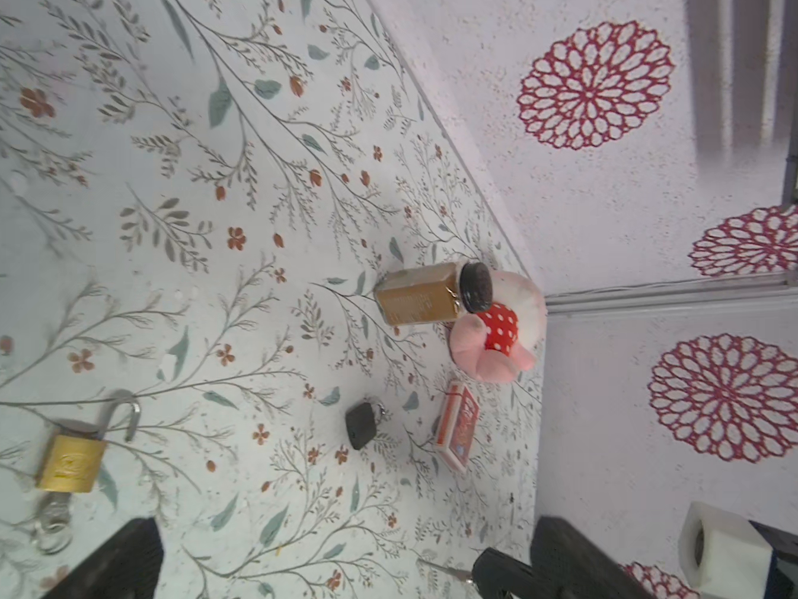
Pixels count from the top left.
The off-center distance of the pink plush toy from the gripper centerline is 19 cm right.
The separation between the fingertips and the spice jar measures 29 cm.
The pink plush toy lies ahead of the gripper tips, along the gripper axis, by 36 cm.
